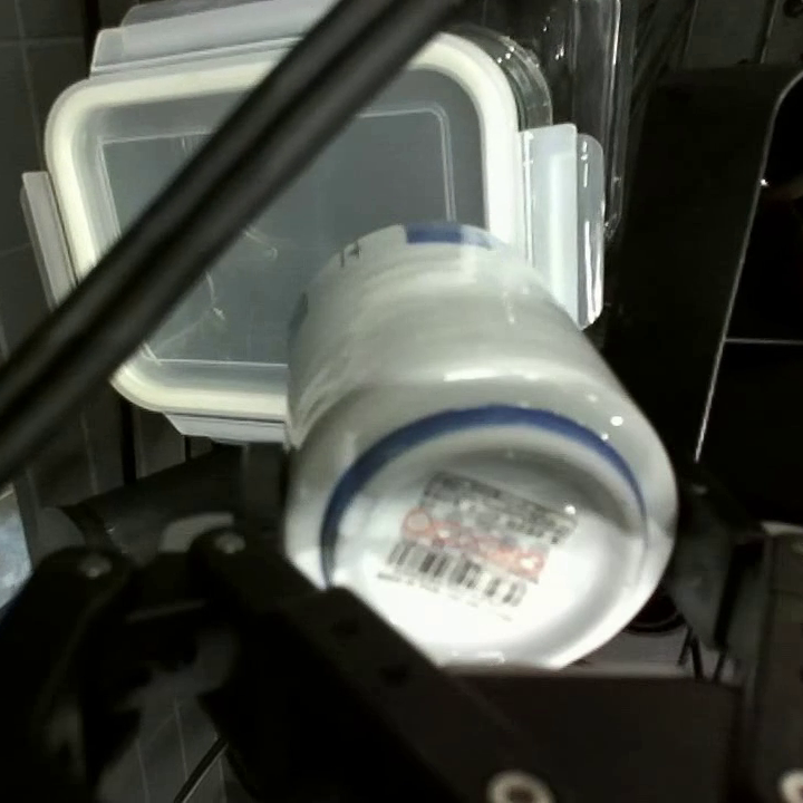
Check this for me: is the sticker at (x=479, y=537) narrower than 6 cm?
yep
So if the sticker at (x=479, y=537) were to go to where the barcode at (x=419, y=561) is, what's that move in the camera's left/right, up/down and forward/back? Give it in cm. Roughly is fine.
left 1 cm; down 0 cm; forward 0 cm
